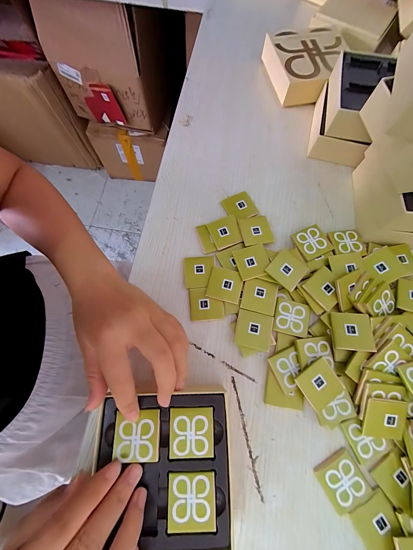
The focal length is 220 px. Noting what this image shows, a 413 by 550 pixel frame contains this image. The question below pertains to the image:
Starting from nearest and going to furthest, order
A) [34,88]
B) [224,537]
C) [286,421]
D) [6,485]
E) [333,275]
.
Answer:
[224,537], [286,421], [333,275], [6,485], [34,88]

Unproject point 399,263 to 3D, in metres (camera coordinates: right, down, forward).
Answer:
(0.215, -0.012, 0.249)

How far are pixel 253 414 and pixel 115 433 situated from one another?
12.4 cm

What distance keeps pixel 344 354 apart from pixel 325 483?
112 millimetres

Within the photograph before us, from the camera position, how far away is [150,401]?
7.42 inches

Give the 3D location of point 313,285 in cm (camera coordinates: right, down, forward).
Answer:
(11.3, 1.2, 23.7)

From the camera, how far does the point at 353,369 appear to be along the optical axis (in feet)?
0.705

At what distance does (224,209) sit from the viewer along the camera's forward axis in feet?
0.929

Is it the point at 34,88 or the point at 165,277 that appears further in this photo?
the point at 34,88

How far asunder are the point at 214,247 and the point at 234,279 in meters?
0.046

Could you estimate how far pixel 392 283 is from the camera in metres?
0.242

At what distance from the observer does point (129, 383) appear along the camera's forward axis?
16.9 centimetres

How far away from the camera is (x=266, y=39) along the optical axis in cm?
33.1

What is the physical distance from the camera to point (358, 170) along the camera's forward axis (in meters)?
0.288

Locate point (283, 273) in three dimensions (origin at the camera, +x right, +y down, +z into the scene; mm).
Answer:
(83, -2, 240)

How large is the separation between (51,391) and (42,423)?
1.68 inches

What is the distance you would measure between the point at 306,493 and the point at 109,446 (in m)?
0.175

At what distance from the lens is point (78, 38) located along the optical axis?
0.651 metres

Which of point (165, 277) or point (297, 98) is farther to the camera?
point (297, 98)

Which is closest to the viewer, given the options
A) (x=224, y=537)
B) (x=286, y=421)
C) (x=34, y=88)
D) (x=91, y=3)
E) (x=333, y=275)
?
(x=224, y=537)

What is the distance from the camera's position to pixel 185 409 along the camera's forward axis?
18.8 cm

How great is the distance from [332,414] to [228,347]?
0.111 meters

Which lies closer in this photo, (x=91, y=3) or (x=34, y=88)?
(x=91, y=3)
